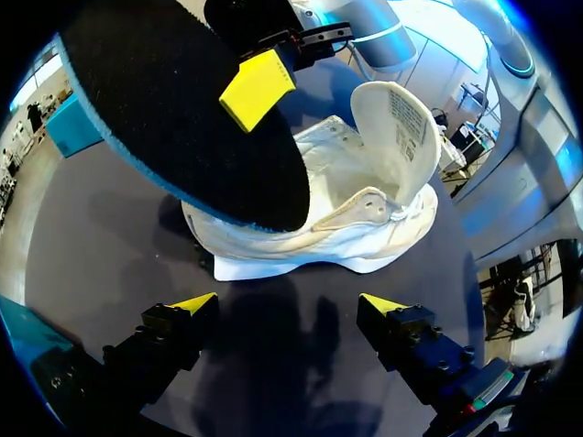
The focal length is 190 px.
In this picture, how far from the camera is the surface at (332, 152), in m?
Approximately 0.16 m.

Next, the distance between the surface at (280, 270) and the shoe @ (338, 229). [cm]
roughly 8 cm

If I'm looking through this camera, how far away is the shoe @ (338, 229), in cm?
Maybe 12 cm.

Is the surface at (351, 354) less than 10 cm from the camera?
no

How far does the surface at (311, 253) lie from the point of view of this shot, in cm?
Close to 13 cm.

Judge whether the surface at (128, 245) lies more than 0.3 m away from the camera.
no

